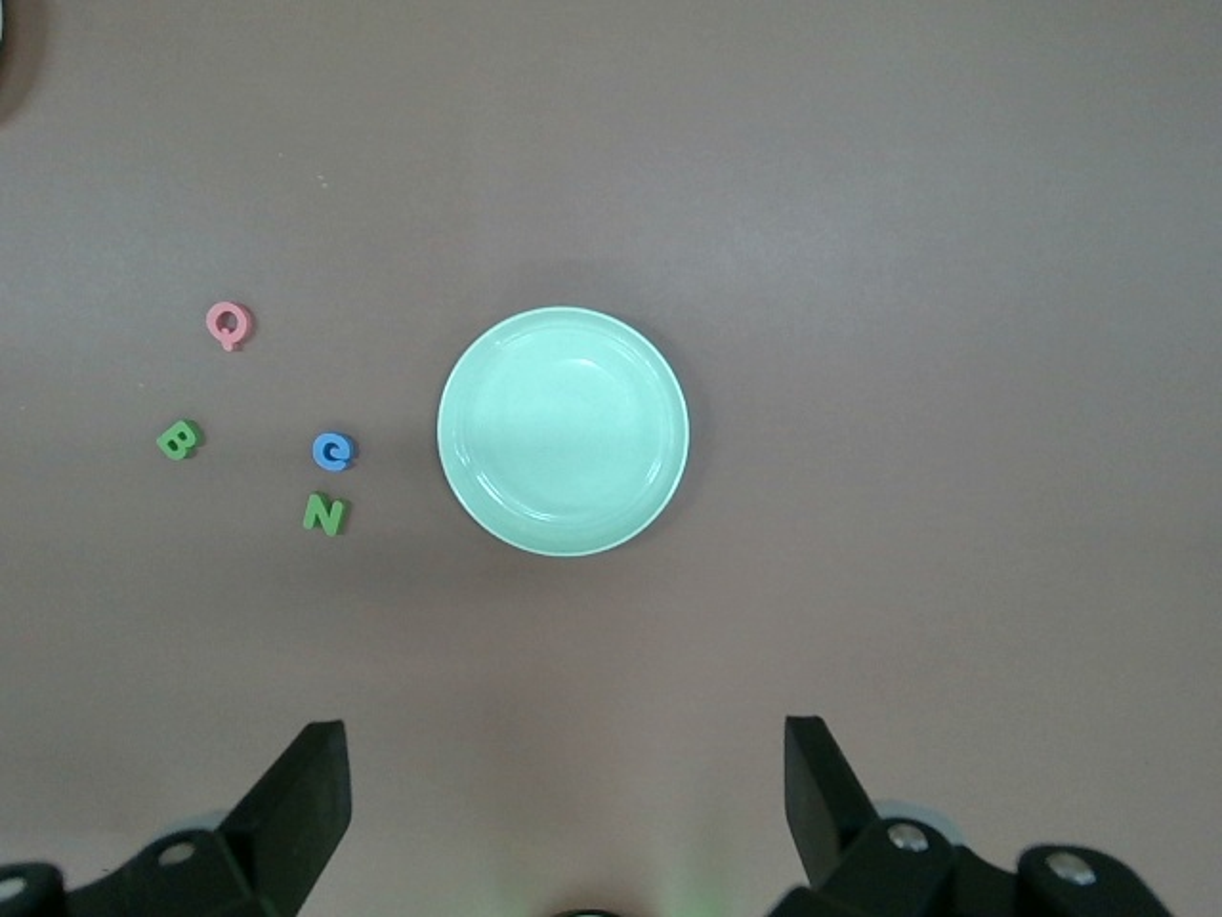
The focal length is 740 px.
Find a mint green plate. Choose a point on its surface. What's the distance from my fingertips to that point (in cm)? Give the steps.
Where the fingertips would meet: at (566, 730), depth ~ 16.4 cm
Mint green plate: at (562, 421), depth ~ 60.4 cm
Forward = object depth - fingertip depth = 60.4 - 16.4 = 44.0 cm
Right of the fingertips ~ -3.2 cm
Down from the fingertips ~ -9.3 cm
Straight-line distance = sqrt(forward**2 + right**2 + down**2) = sqrt(44.0**2 + (-3.2)**2 + (-9.3)**2) = 45.1 cm
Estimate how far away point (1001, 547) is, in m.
0.62
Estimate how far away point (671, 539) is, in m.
0.62
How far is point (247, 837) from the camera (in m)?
0.11
